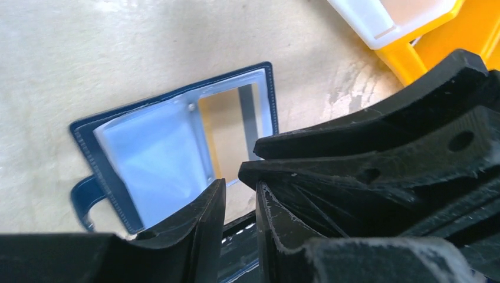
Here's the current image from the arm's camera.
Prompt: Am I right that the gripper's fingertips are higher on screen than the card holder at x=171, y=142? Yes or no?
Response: No.

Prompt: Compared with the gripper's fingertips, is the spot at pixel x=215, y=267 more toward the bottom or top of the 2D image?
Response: Bottom.

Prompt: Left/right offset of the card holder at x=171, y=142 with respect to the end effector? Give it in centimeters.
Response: 5.5 left

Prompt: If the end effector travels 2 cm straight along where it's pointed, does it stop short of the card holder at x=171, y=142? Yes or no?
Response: Yes.

